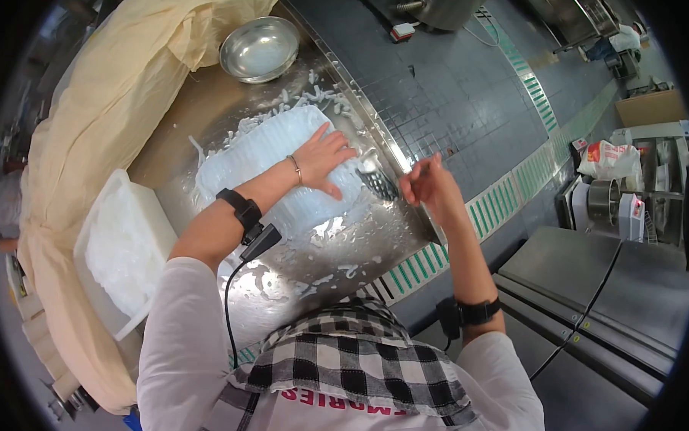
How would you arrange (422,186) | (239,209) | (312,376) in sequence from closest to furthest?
(312,376), (239,209), (422,186)

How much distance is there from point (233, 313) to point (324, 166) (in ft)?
1.247

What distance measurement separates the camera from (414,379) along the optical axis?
191 mm

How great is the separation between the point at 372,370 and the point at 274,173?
302 mm

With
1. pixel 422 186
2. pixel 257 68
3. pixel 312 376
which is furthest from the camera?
pixel 257 68

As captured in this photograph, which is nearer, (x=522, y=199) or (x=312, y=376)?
(x=312, y=376)

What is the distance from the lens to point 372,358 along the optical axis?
21.7cm

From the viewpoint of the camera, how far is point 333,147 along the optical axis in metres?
0.412

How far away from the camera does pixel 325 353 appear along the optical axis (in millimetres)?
215

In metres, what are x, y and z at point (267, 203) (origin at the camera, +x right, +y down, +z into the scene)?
(-0.110, -0.017, 0.323)

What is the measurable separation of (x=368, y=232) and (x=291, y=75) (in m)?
0.387

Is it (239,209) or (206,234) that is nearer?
(206,234)

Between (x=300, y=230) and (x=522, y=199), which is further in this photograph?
(x=522, y=199)

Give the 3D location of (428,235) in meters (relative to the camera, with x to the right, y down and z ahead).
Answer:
(0.184, 0.044, 0.491)

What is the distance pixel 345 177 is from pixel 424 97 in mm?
1106

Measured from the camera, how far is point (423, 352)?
9.08 inches

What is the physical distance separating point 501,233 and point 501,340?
4.435ft

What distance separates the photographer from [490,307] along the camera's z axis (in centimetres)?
29.0

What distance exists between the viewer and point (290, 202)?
1.477ft

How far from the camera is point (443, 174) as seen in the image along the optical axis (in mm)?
299

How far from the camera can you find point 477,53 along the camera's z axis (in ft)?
4.133

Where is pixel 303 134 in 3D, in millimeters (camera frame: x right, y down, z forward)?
(-82, -159, 441)

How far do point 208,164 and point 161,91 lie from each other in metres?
0.205
